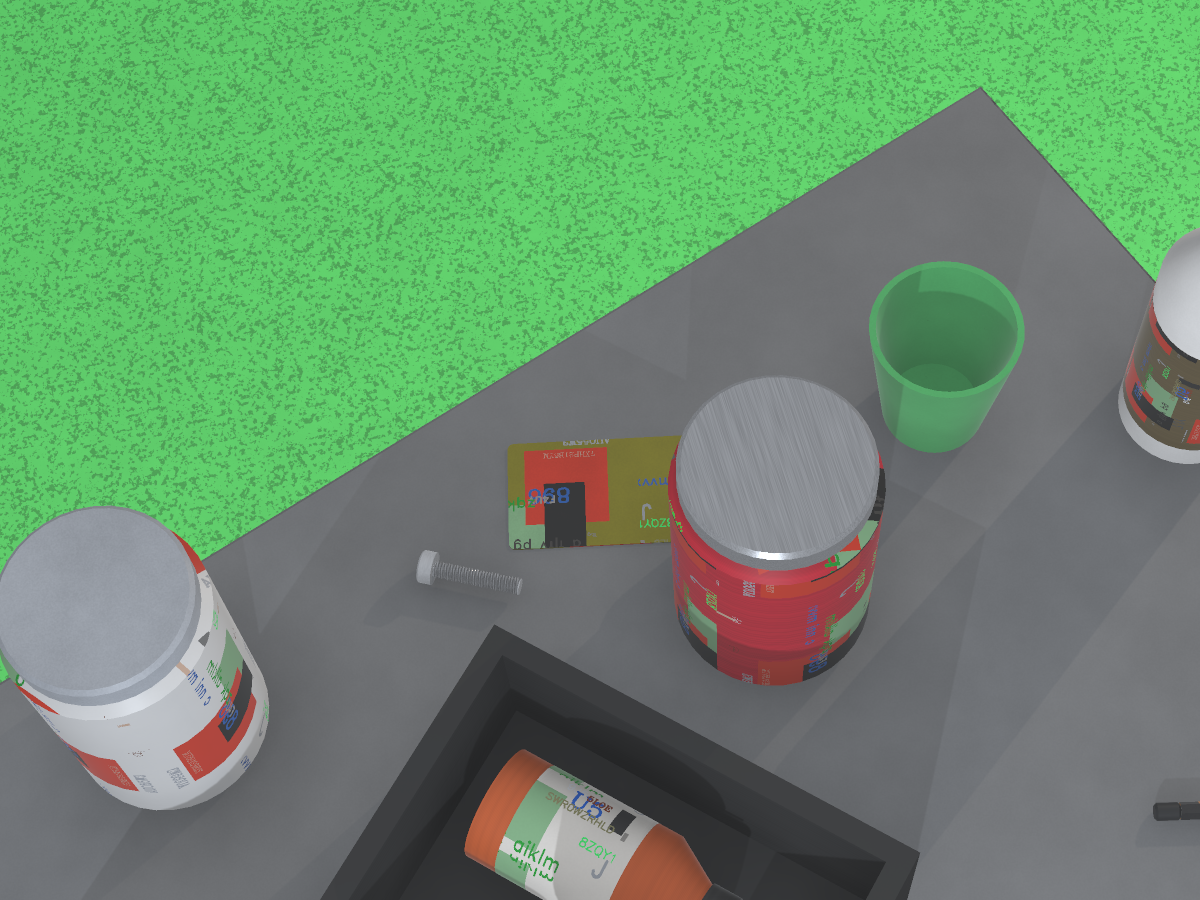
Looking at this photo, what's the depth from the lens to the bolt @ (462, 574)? The depth is 1.062 m.
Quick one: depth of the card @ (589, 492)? Looks like 1.086 m.
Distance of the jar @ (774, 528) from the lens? Around 0.916 m.
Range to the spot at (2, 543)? 2.041 m.
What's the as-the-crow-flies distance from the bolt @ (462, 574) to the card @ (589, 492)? About 0.073 m, straight-line.
